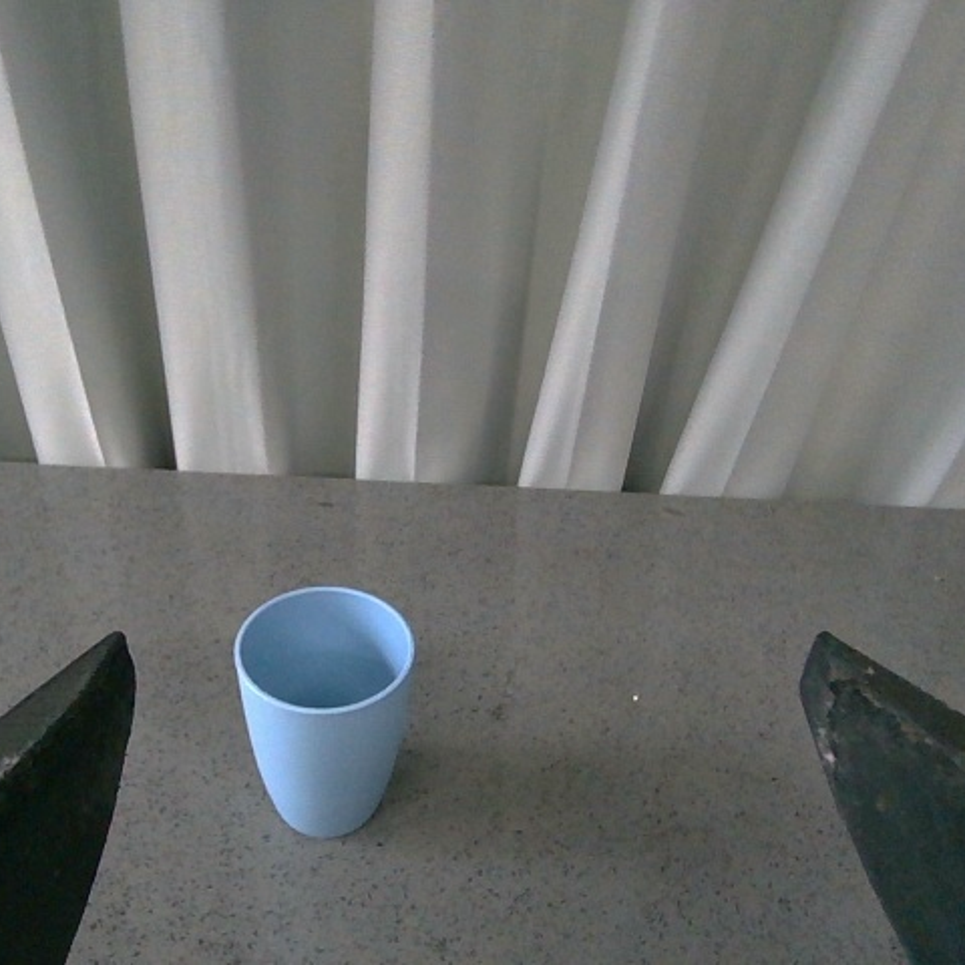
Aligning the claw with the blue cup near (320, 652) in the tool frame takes 4 centimetres to the left and 20 centimetres down.
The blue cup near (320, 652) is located 31 centimetres from the end effector's fingertips.
